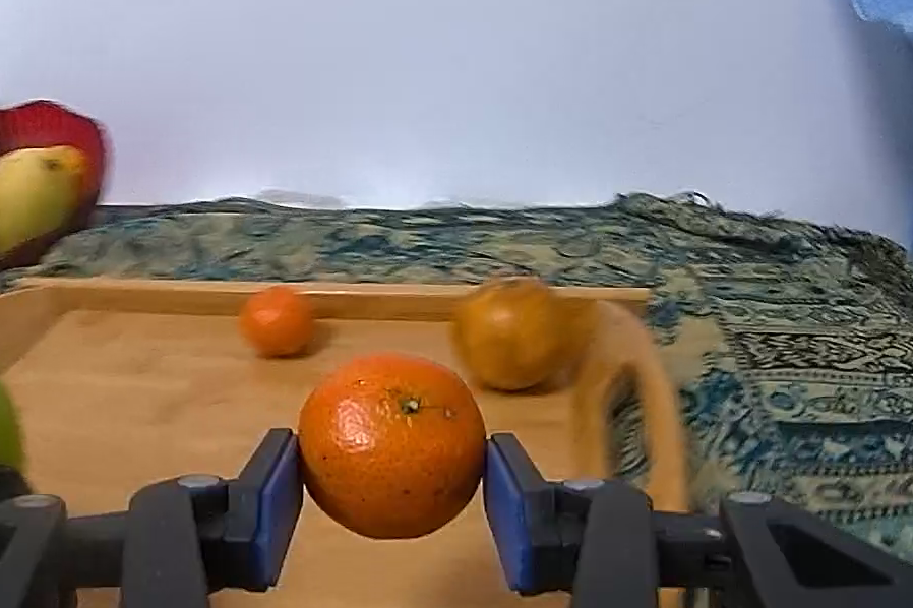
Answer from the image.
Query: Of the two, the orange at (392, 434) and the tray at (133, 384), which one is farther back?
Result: the tray
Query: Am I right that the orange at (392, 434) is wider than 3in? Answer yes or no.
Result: no
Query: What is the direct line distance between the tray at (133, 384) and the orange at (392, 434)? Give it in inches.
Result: about 10.4in
